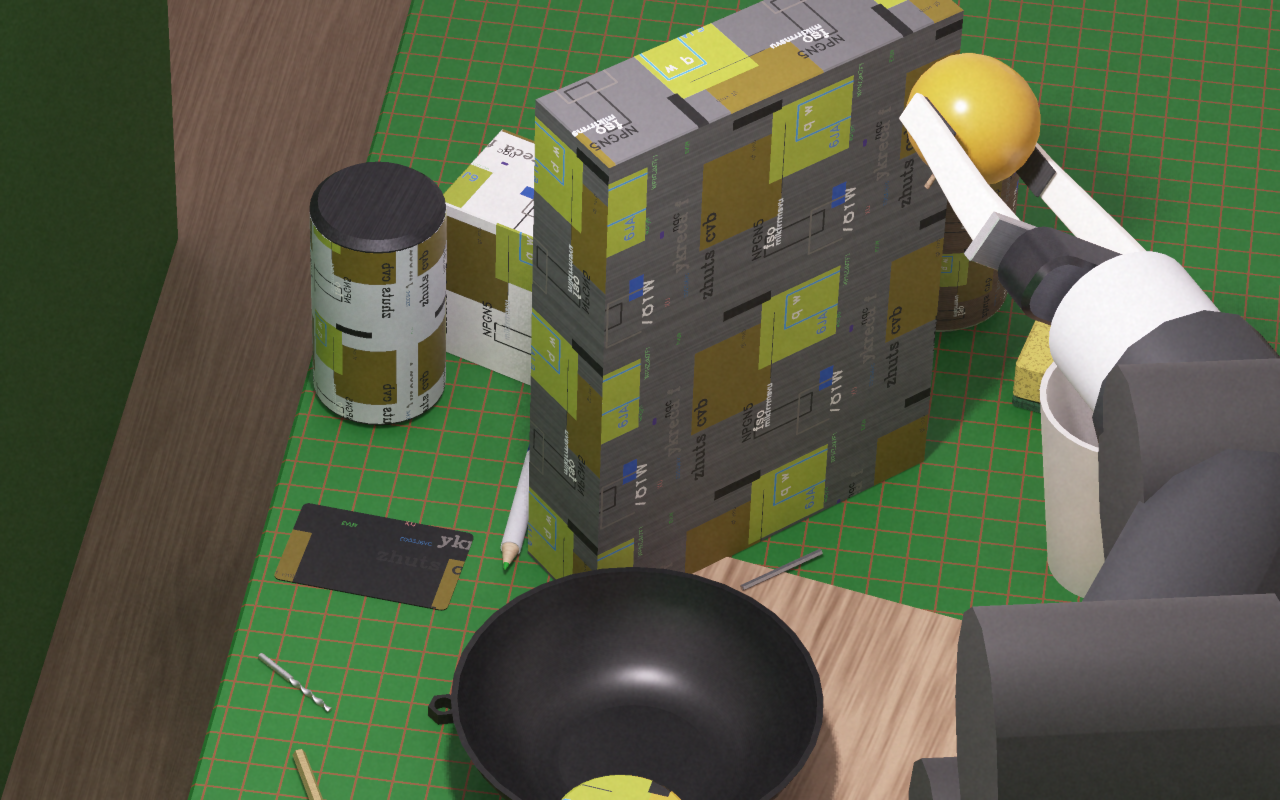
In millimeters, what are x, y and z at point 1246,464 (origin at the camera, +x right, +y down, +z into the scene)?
(239, 25, 2062)

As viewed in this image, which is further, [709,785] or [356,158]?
[356,158]

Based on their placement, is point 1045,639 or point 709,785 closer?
point 1045,639

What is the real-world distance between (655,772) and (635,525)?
0.124 m

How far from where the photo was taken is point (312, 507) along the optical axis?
8.333 ft

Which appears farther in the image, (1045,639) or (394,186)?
(394,186)

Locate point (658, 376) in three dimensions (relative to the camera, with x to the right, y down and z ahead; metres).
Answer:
(0.009, -0.011, 2.404)

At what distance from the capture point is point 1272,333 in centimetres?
265.2

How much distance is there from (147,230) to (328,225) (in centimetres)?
99.2

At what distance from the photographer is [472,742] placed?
7.804ft

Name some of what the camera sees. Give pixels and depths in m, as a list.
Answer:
- box [732, 283]: 2.397 m
- card [374, 556]: 2.516 m

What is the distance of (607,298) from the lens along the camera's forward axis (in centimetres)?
234.7

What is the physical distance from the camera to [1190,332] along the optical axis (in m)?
2.137

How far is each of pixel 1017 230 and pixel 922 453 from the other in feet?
1.262

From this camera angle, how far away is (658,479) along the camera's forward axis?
2.451 metres

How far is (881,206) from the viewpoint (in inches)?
95.71

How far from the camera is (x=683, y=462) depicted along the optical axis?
2455 millimetres

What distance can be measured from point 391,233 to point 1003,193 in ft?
1.028
